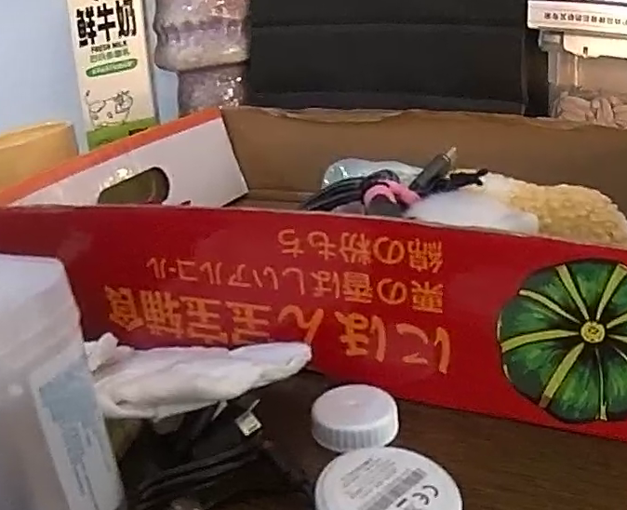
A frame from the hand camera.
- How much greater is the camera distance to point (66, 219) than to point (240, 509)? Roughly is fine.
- 89 millimetres
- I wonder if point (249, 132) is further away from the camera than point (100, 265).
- Yes
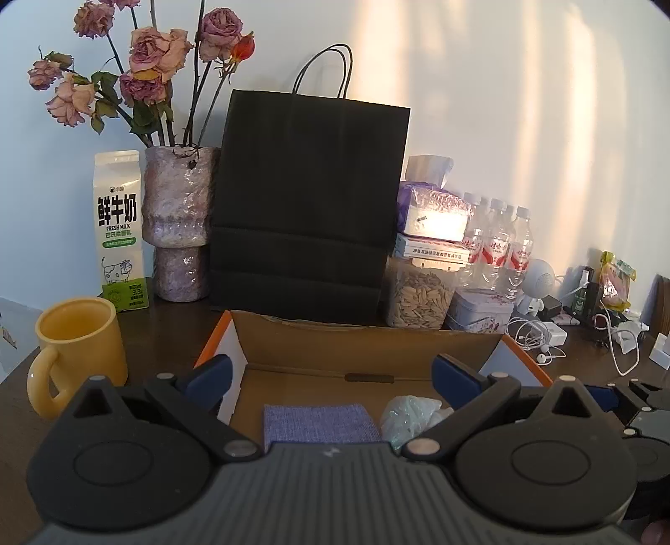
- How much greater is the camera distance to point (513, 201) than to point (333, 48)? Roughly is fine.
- 131 millimetres
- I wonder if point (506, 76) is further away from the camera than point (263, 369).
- Yes
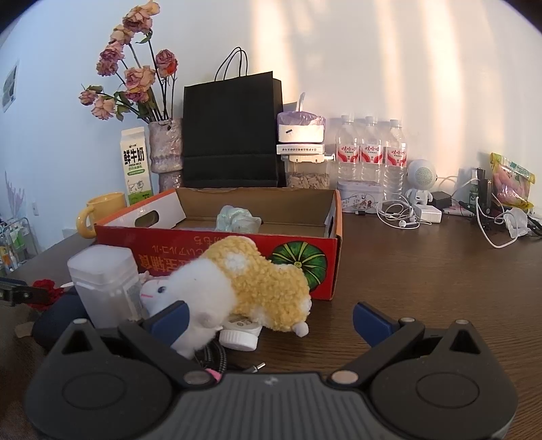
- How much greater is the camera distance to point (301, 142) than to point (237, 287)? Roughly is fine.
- 328 millimetres
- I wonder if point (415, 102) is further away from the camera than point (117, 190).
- No
